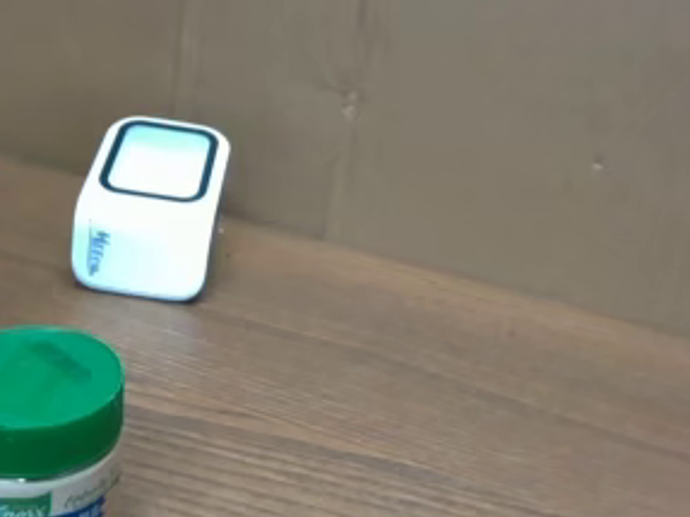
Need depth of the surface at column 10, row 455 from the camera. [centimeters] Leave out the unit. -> 25.6
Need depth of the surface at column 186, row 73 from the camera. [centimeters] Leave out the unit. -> 64.5
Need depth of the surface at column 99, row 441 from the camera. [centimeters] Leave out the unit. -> 27.1
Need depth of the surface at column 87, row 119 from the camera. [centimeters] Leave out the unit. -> 68.5
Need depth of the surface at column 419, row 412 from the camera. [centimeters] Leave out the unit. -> 45.5
